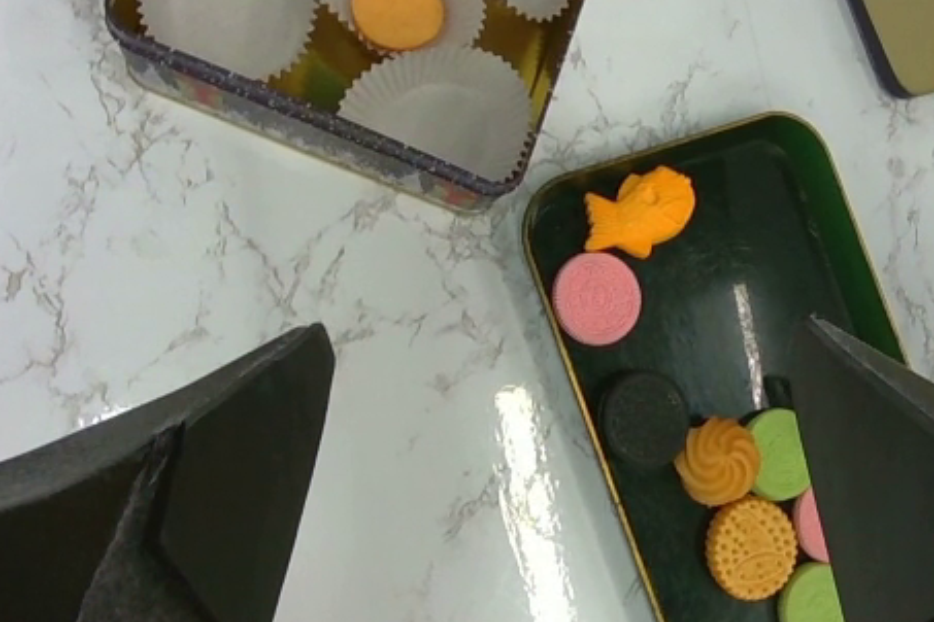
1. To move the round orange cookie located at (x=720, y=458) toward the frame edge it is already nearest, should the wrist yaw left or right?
left
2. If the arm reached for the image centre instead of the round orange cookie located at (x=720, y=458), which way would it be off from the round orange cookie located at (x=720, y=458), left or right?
left
